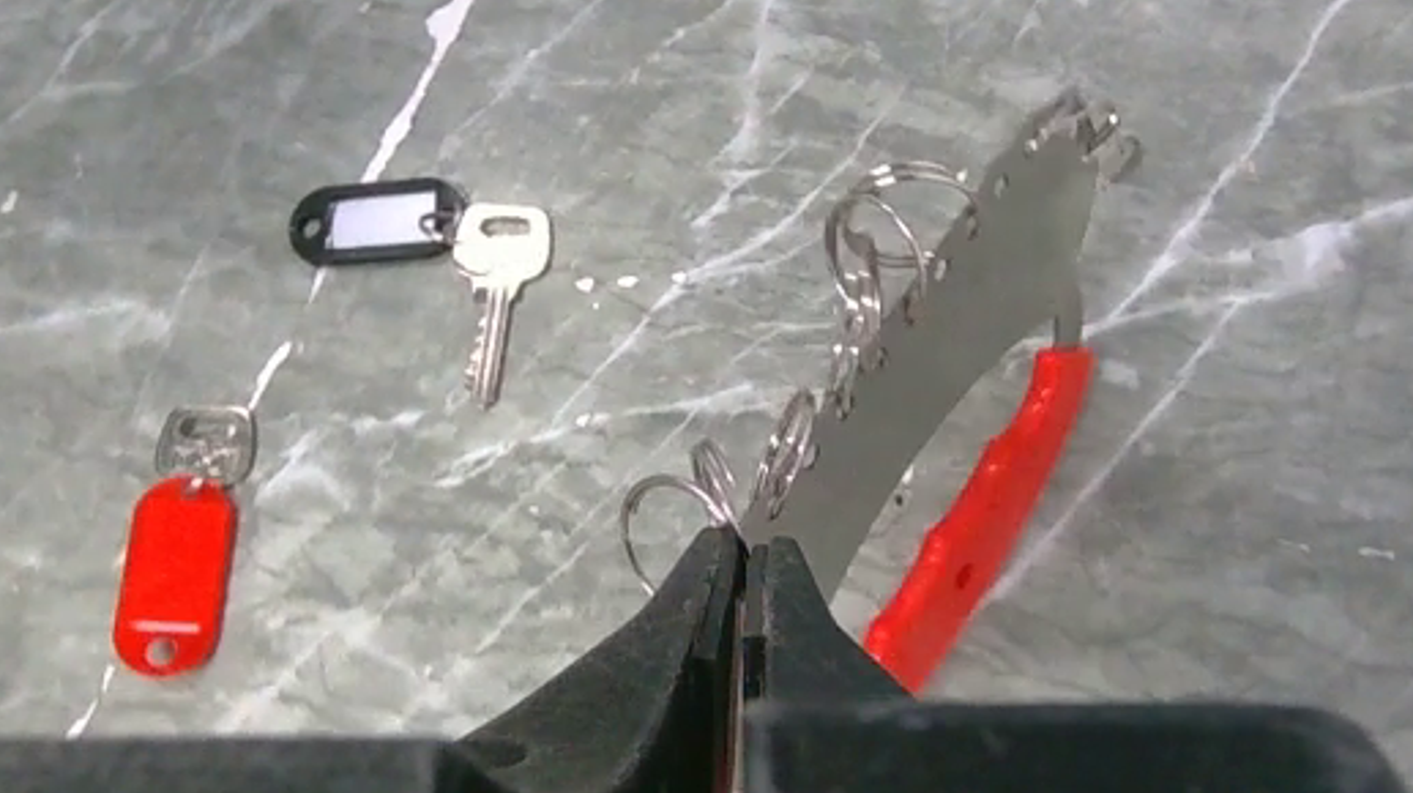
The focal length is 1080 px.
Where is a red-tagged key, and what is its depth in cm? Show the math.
Location: (184, 518)
Endpoints: (159, 678), (192, 481)
Apparent size = √((192 - 159)² + (678 - 481)²) = 200 px
True size ≈ 4.8 cm
Distance = focal length × true size / apparent size = 1080 × 4.8 / 200 = 25.9 cm
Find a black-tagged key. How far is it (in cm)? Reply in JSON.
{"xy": [397, 217], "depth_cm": 28.0}
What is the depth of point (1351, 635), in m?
0.229
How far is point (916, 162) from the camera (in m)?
0.266
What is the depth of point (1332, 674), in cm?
22.7
